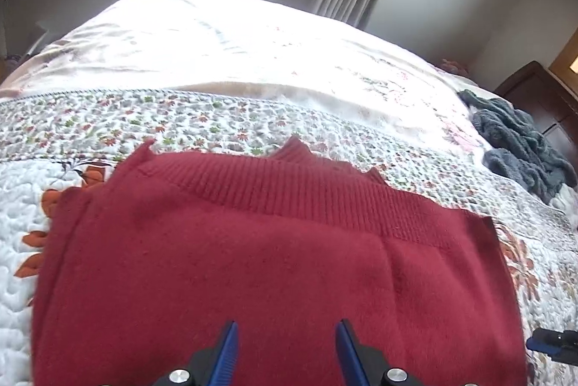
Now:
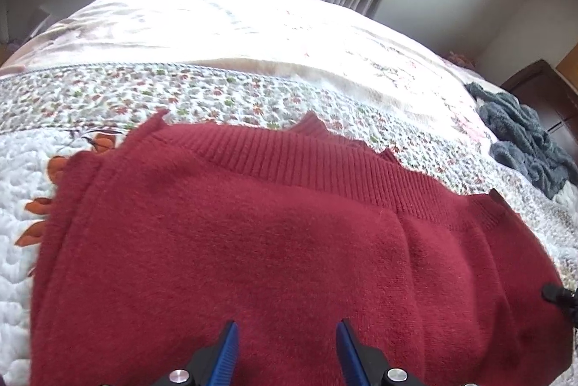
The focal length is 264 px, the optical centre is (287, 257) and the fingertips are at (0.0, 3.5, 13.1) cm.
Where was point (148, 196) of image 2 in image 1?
[135, 231]
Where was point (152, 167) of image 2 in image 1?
[139, 201]
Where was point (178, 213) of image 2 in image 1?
[164, 246]
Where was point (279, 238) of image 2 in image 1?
[259, 268]
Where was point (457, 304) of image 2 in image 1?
[442, 325]
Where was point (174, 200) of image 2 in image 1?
[160, 234]
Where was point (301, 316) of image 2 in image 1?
[279, 342]
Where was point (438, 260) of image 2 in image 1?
[423, 282]
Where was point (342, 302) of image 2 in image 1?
[320, 328]
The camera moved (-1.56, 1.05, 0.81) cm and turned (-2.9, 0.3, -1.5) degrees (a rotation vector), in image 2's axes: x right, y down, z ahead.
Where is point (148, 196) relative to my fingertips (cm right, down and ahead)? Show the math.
Same point in image 1: (135, 231)
Lens distortion: too large to triangulate
Estimated depth ~ 15.1 cm
Right of the camera ~ -9.0 cm
Down from the camera ~ -3.9 cm
From the fingertips = (right, down, depth) - fingertips = (-9.0, -3.9, 15.1) - (0.0, 3.5, 13.1) = (-9.0, -7.4, 2.0) cm
Would the fingertips close on that exact spot? no
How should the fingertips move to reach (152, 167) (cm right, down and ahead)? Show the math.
Same point in image 1: (139, 201)
Lens distortion: too large to triangulate
Estimated depth ~ 15.9 cm
Right of the camera ~ -9.4 cm
Down from the camera ~ -6.3 cm
From the fingertips = (right, down, depth) - fingertips = (-9.4, -6.3, 15.9) - (0.0, 3.5, 13.1) = (-9.4, -9.8, 2.8) cm
Would the fingertips close on that exact spot? no
